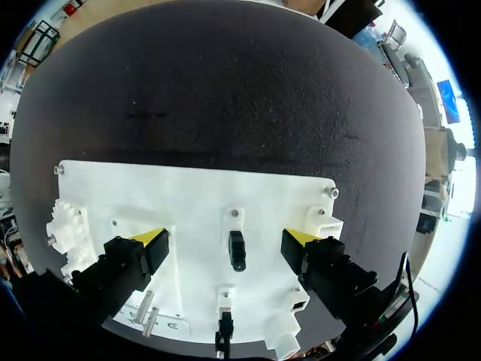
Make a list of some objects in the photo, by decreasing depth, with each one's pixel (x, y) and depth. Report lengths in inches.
- white plastic bracket: [225, 295]; 4.8 in
- metal peg: [333, 192]; 4.6 in
- white plastic bracket: [297, 299]; 4.6 in
- white plastic bracket: [233, 219]; 4.5 in
- white plastic board: [195, 206]; 4.5 in
- white plastic bracket: [317, 222]; 4.3 in
- black plastic connector: [237, 254]; 3.2 in

